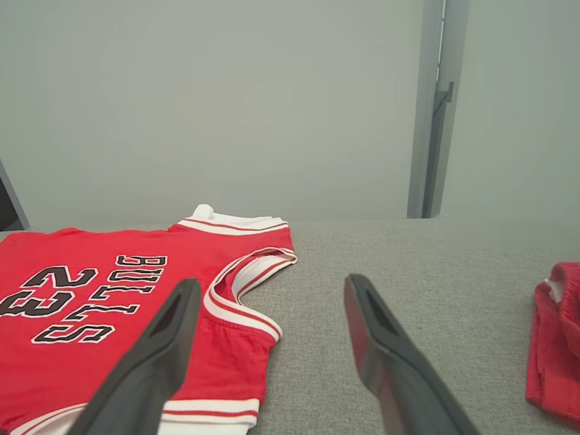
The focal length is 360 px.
How far away does the surface at (342, 168) sit from the point where this was shot? Roughly is fine. Answer in a sentence.
Answer:
Measured from the camera, the surface at (342, 168) is 72 cm away.
Check whether the distance from the camera to the surface at (281, 6) is below 47 cm. (yes/no)
Answer:
No.
I want to know how far the surface at (308, 422) is from the surface at (398, 232). Roughly is fine. Answer in a sentence.
Answer:
The distance from the surface at (308, 422) to the surface at (398, 232) is 27 cm.
So how much further back is the surface at (434, 2) than the surface at (436, 229), then? Roughly is fine. Answer in a sentence.
Answer:
The distance from the camera to the surface at (434, 2) exceeds that to the surface at (436, 229) by 15 cm.
